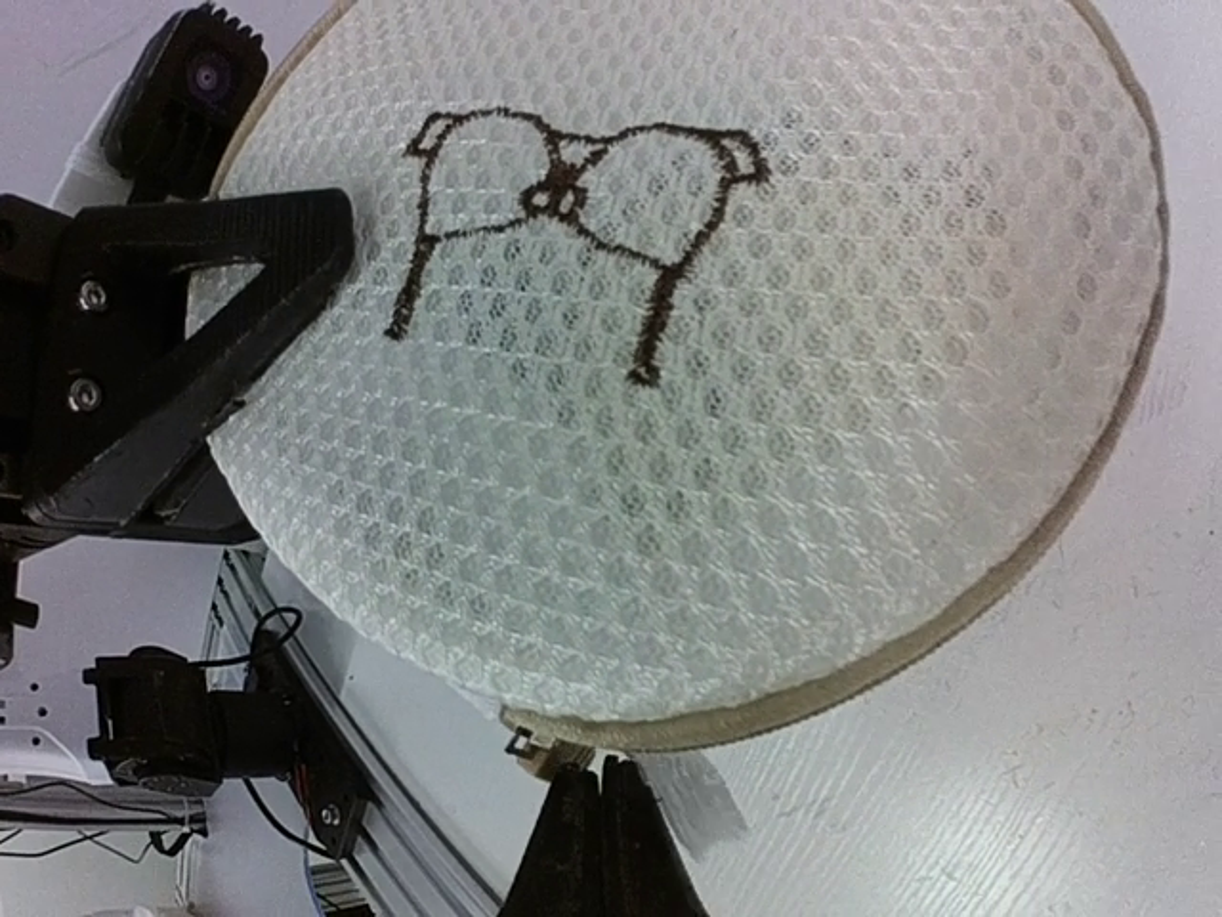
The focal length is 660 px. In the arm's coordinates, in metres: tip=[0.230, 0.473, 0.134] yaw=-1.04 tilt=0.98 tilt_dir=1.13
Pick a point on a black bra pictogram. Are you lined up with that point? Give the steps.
Black bra pictogram: at (558, 172)
Spot straight below the gripper: (873, 706)
Offset right in the image ≈ 0.017 m, after correcting for the viewing angle (in raw pixels, the point is left of the landing spot)
Offset up in the image ≈ 0.088 m
Image right, in the arm's axes = (cos(yaw), sin(yaw)) = (cos(-1.04), sin(-1.04)) = (0.506, -0.862)
Image up, in the arm's axes = (-sin(yaw), cos(yaw)) = (0.862, 0.506)
Move = offset right · image right + offset up · image up = 0.017 · (0.506, -0.862) + 0.088 · (0.862, 0.506) = (0.084, 0.030) m
New position = tip + move = (0.230, 0.473) + (0.084, 0.030) = (0.314, 0.503) m
Distance to move = √(0.084² + 0.030²) = 0.089 m
Lined up (within 0.02 m)? 0.089 ≥ 0.02, so no
